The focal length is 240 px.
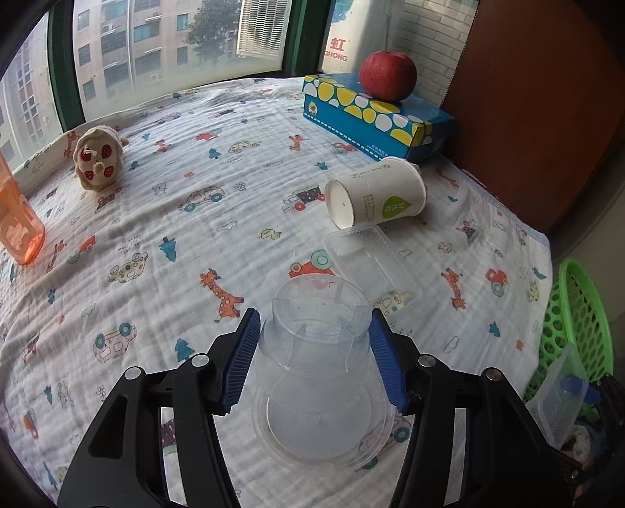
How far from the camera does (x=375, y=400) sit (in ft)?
0.492

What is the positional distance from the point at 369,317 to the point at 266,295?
0.325 ft

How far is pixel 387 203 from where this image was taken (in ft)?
0.690

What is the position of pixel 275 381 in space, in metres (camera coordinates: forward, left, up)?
(0.125, 0.023, -0.075)

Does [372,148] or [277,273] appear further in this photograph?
[372,148]

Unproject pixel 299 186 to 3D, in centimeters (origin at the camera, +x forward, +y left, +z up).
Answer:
(27.3, 1.7, 7.6)

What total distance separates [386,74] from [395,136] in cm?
9.1

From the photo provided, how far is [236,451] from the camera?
0.115 metres

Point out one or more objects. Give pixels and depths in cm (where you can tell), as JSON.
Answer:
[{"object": "clear cup", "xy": [318, 336]}, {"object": "lid", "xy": [273, 437], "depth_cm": 12.6}]

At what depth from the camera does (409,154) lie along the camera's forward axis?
0.287 meters

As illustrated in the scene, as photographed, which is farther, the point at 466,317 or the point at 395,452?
the point at 466,317

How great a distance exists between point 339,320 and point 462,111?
417mm

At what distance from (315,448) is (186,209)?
0.250m

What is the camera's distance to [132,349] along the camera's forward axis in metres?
0.140

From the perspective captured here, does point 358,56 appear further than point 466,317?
Yes

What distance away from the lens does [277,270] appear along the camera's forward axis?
20.5 centimetres

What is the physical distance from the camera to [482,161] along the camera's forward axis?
0.333 m

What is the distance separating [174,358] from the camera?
14.6 centimetres
